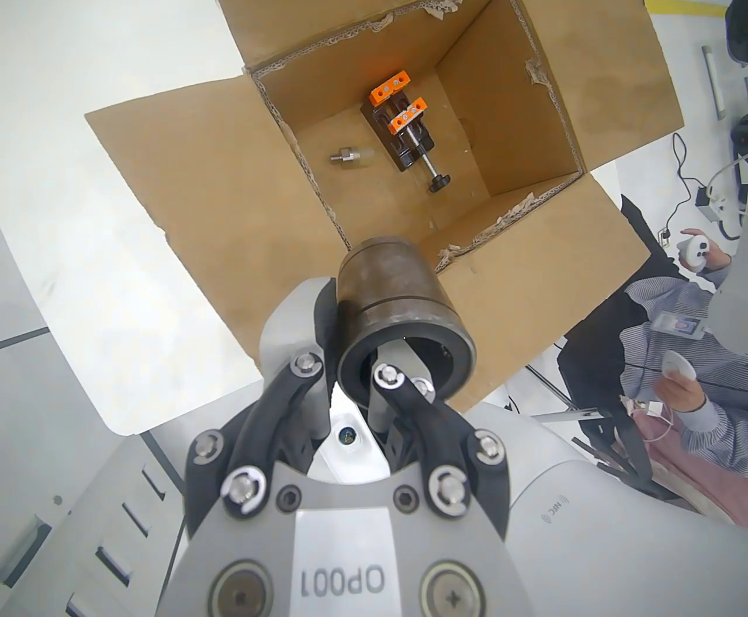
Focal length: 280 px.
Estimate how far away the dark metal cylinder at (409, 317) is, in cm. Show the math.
Real size: about 4.4 cm
Opposite edges: (340, 324), (456, 313)
Apparent size = sqrt((456 - 340)^2 + (324 - 313)^2) = 117 px
Depth = focal length * real size / apparent size = 280 * 4.4 / 117 = 10.5 cm
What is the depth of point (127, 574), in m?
0.592
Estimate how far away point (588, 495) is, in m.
0.313
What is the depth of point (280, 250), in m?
0.219
